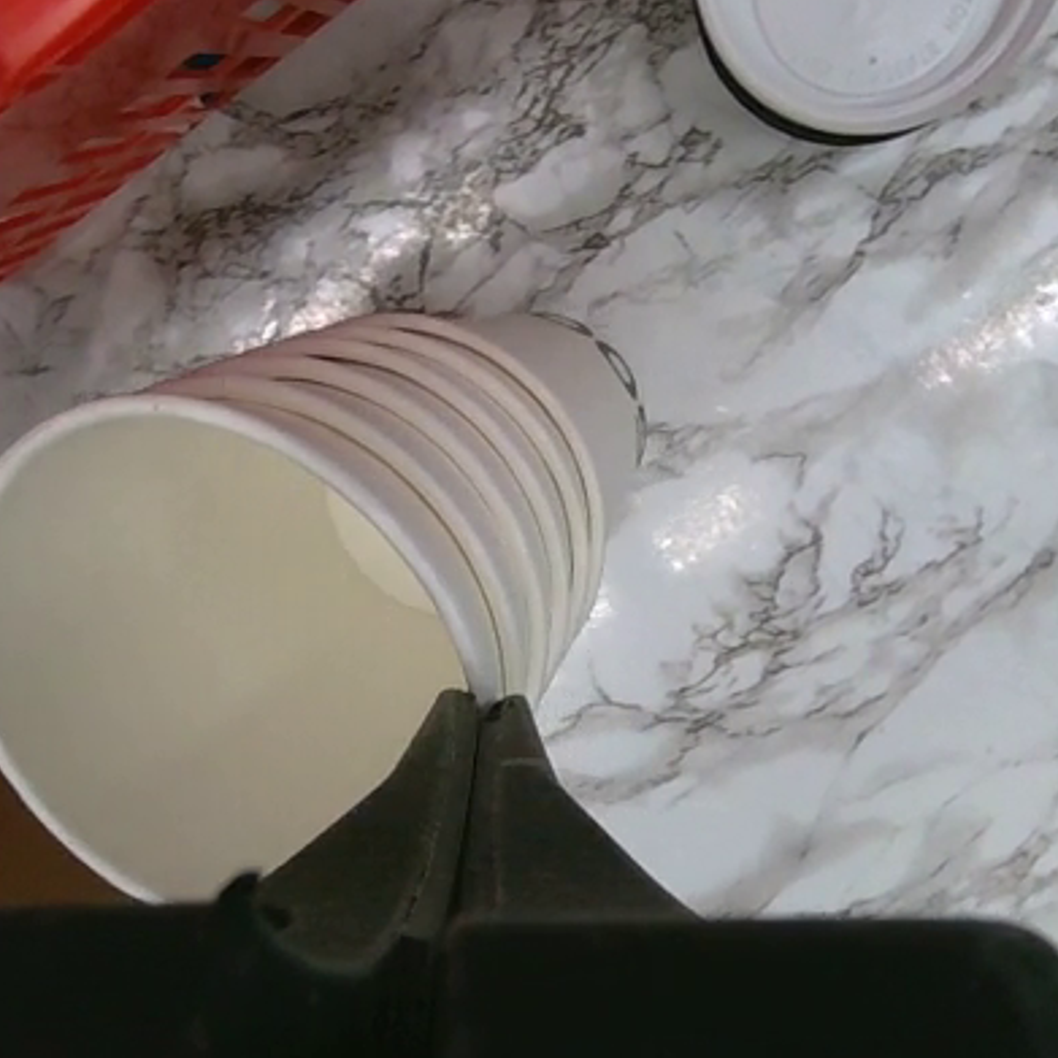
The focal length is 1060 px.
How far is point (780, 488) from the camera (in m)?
0.36
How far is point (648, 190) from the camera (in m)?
0.33
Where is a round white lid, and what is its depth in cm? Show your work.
Position in the image: (861, 23)
Endpoints: (704, 25), (1040, 25)
Size in the image = 1040 - 704 = 336 px
Real size ≈ 8.4 cm
Depth = focal length · real size / size in the image = 1060 · 8.4 / 336 = 26.5 cm
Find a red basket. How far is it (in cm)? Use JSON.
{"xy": [44, 50], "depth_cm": 10.5}
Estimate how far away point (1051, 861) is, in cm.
41.0
